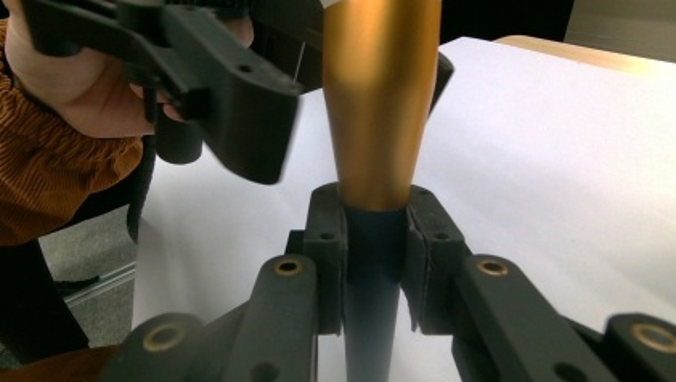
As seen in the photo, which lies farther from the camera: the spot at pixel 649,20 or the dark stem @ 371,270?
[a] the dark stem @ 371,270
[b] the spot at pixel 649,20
[b] the spot at pixel 649,20
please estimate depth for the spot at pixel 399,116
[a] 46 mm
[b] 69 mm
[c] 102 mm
[b] 69 mm
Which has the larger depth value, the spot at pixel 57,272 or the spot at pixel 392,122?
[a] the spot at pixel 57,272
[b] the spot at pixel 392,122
[a] the spot at pixel 57,272
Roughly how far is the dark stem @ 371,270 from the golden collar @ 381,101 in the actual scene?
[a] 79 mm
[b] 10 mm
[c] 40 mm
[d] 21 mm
[c] 40 mm
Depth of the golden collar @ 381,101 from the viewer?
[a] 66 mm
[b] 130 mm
[a] 66 mm
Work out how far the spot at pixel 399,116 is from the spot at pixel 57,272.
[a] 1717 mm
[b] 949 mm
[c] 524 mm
[a] 1717 mm
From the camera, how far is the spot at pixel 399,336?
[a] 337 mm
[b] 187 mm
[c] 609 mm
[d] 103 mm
[b] 187 mm
